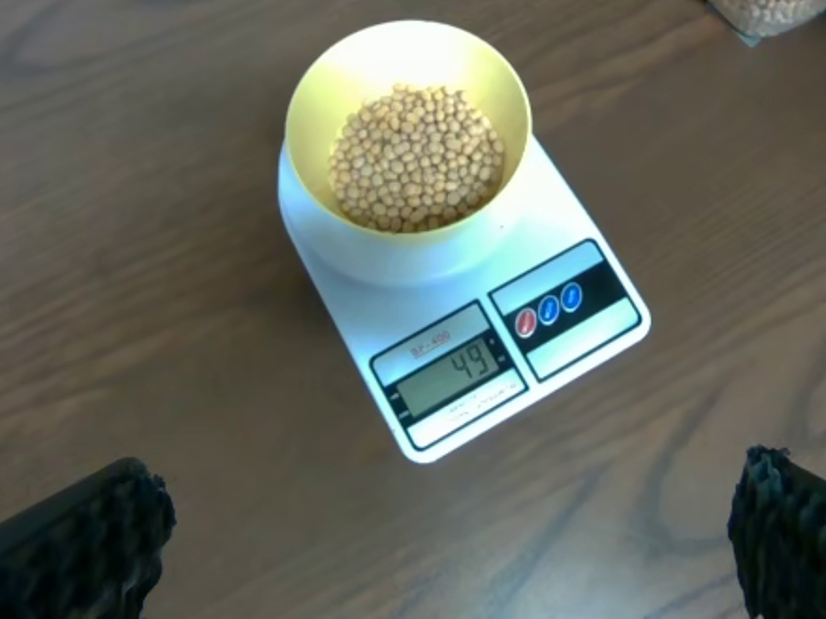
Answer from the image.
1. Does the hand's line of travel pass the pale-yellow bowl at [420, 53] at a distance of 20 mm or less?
no
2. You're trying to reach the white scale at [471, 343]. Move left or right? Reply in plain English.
The white scale at [471, 343]? right.
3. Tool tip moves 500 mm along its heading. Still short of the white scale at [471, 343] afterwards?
no
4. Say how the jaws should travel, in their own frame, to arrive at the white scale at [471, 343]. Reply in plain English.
Move the gripper 10 mm to the right, 101 mm down and 208 mm forward.
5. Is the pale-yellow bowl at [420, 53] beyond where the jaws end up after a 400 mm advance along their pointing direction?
no
